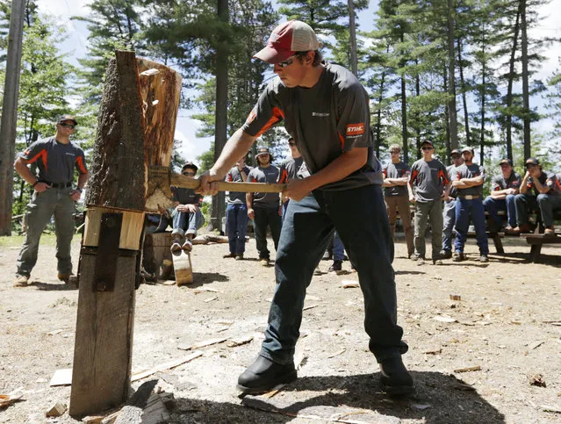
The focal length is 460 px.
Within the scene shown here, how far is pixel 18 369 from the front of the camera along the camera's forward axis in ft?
10.6

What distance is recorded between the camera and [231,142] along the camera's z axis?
9.90 feet

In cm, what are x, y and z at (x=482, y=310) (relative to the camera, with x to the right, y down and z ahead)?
(231, 112, 520)

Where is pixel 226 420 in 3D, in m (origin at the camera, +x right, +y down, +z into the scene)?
(-0.29, 1.12, 2.46)

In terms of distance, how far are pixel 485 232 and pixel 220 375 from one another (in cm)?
784

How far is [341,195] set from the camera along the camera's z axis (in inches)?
110

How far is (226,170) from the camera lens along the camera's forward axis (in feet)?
9.37

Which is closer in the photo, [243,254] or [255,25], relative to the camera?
[243,254]

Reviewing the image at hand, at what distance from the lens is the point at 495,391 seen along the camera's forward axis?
288 centimetres

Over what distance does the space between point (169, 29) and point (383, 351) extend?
1465 cm

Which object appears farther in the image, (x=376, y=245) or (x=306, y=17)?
(x=306, y=17)

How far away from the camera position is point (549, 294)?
20.3ft

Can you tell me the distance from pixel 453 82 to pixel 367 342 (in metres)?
21.7

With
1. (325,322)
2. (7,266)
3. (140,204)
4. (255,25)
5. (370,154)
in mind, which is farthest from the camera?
(255,25)

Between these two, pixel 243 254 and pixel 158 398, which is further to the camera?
pixel 243 254

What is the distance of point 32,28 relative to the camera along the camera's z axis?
23.4 meters

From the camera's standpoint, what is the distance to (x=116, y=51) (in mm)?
2229

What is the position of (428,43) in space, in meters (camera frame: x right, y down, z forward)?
(8.37, -9.51, 25.69)

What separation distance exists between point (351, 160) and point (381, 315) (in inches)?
37.6

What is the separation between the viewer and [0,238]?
484 inches

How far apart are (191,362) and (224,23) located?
44.9ft

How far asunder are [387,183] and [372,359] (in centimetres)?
638

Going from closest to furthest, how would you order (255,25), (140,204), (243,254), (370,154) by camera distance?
(140,204), (370,154), (243,254), (255,25)
